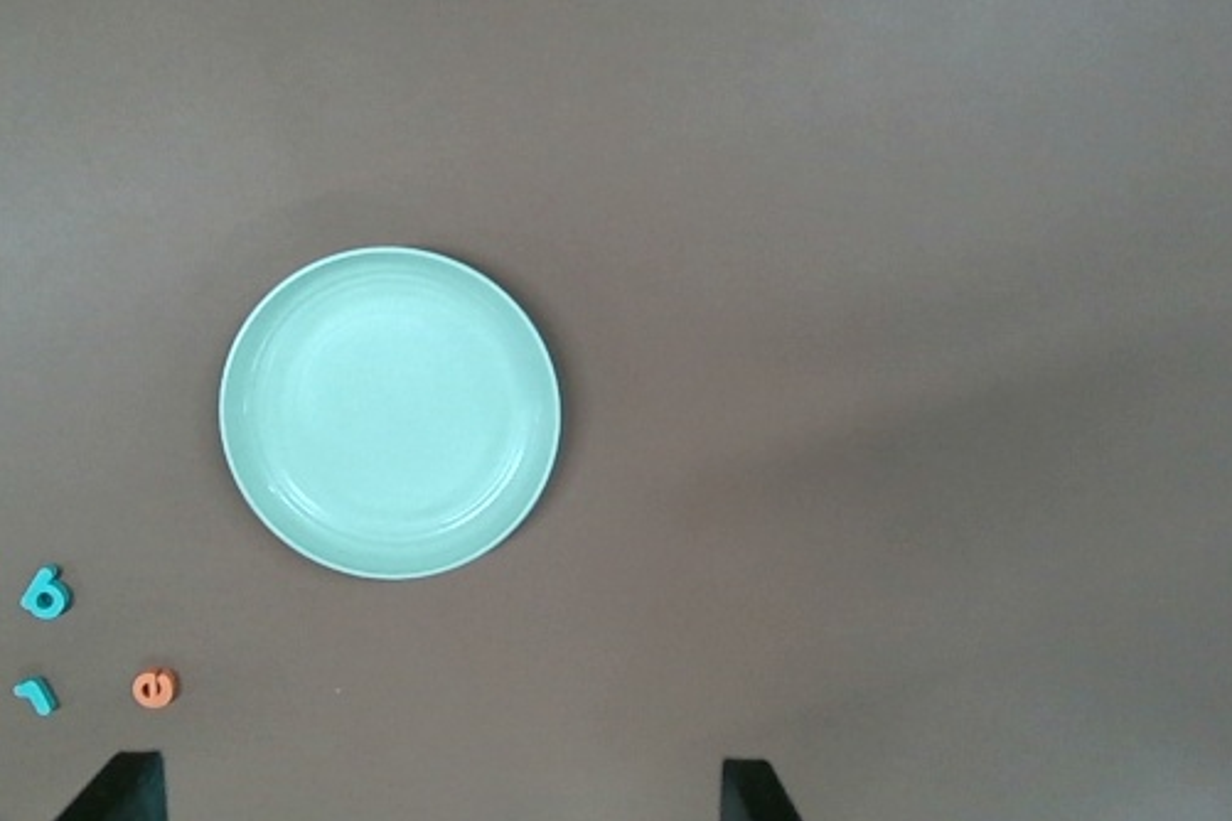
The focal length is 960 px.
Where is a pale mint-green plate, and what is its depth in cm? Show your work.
Position in the image: (392, 387)
Edges: (220, 414), (559, 414)
Size in pixels = 559 - 220 = 339 px
Actual size ≈ 19.9 cm
Distance = focal length × actual size / size in pixels = 960 × 19.9 / 339 = 56.4 cm
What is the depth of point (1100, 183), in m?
0.559
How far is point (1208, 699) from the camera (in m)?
0.633
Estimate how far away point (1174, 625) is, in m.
0.621
